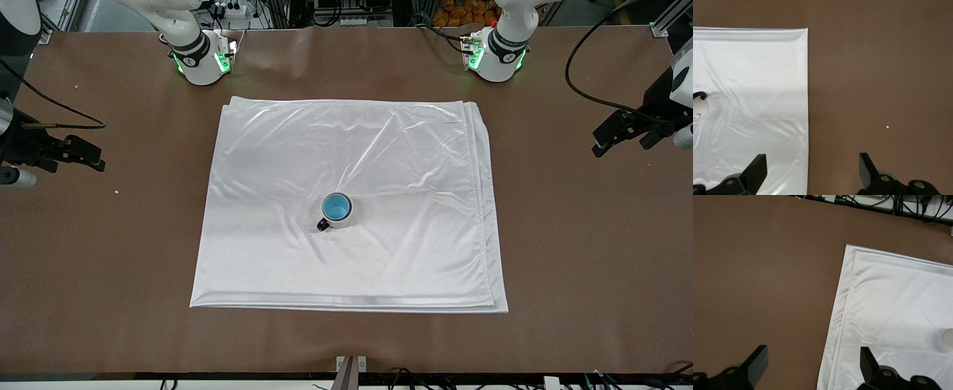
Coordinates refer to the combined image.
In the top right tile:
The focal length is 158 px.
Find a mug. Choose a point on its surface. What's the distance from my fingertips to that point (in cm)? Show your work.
Where the fingertips would meet: at (813, 155), depth ≈ 16.4 cm
Mug: at (698, 109), depth ≈ 54.4 cm
Forward = object depth - fingertip depth = 54.4 - 16.4 = 38.0 cm
Right of the fingertips ≈ -42.8 cm
Down from the fingertips ≈ -2.0 cm
Distance = sqrt(forward^2 + right^2 + down^2) = sqrt(38.0^2 + (-42.8)^2 + (-2.0)^2) = 57.3 cm
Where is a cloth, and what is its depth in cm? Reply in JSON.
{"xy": [754, 81], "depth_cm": 57.7}
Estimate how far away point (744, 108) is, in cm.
59.3
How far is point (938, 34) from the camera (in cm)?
54.7
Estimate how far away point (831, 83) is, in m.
0.58
